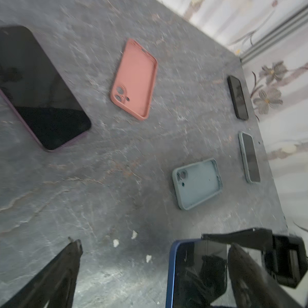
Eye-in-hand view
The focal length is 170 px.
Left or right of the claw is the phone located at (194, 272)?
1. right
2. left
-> 1.
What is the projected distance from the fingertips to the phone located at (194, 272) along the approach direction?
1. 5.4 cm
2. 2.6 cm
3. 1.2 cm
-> 1.
